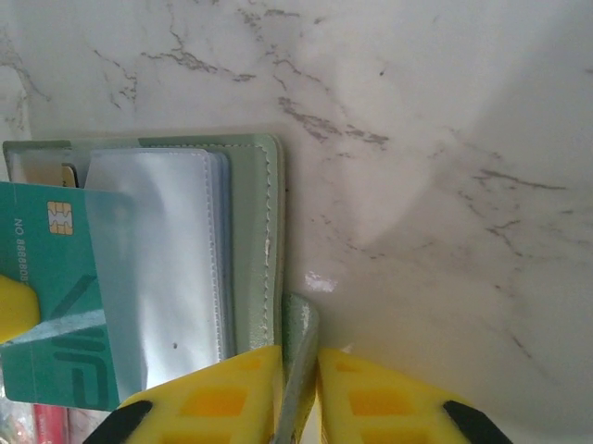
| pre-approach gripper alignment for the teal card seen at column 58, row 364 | left: 90 mm, then down: 33 mm |
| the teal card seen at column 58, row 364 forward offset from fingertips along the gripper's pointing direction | 31 mm |
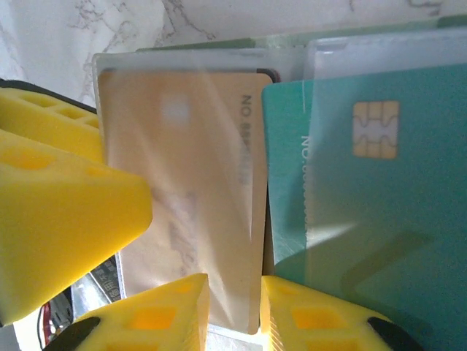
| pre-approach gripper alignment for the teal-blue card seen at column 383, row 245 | right: 33 mm, then up: 32 mm |
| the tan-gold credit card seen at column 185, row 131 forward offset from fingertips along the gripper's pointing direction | 11 mm |
